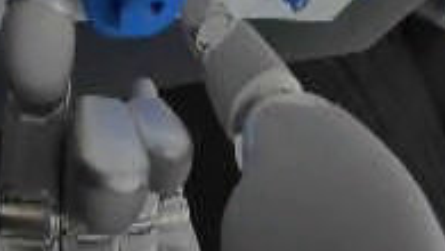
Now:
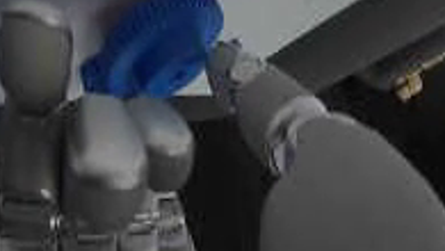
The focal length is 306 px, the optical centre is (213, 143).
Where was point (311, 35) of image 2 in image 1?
out of view
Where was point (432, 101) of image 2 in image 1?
out of view
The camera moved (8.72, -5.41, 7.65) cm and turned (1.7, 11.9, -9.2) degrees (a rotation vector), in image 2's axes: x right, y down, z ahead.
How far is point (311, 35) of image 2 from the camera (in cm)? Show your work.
In image 1: out of view, so can't triangulate
Estimated depth: about 26.7 cm
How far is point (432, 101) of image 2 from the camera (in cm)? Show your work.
In image 1: out of view, so can't triangulate
Estimated depth: about 204.6 cm
